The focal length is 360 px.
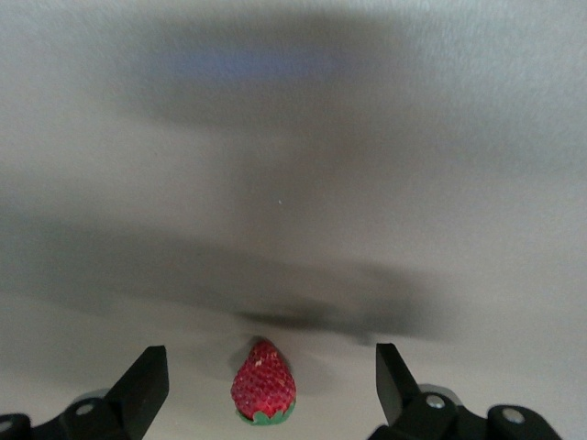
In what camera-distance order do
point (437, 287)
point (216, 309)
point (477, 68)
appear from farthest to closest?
point (216, 309) → point (437, 287) → point (477, 68)

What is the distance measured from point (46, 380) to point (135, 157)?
17.0cm

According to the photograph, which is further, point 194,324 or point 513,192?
point 194,324

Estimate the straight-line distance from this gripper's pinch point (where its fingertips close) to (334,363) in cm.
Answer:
3.4

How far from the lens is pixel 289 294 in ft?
0.53

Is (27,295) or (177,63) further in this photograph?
(27,295)

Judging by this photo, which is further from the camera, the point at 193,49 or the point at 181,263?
the point at 181,263

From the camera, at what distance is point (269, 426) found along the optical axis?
205mm

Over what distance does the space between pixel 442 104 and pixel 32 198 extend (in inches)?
6.85

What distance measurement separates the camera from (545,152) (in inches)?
4.69

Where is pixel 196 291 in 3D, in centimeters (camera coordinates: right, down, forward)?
(-4.7, 3.3, 16.8)

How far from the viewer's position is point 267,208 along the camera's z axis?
143 mm

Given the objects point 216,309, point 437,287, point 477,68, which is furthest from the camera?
point 216,309

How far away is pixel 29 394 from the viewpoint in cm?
22.5

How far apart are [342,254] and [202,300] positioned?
7.2 cm

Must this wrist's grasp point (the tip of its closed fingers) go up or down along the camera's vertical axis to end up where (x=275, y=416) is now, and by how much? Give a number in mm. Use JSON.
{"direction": "down", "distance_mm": 28}

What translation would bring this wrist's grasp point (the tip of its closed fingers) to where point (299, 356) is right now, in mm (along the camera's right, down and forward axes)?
(13, 8, 13)

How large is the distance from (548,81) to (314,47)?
0.244 feet

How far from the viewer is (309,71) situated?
119 millimetres

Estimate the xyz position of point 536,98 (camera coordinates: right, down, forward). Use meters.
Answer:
(0.077, -0.039, 0.112)

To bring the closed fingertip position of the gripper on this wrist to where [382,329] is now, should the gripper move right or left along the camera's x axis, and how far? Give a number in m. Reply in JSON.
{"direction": "right", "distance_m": 0.051}

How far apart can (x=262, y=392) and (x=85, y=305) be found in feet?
0.34

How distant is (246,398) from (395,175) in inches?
4.63

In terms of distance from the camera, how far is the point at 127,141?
13.9 centimetres

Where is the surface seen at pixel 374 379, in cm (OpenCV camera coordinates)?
(3.9, 7.9, 17.7)

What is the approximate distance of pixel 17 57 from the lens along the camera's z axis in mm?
130

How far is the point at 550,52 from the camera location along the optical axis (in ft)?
0.35
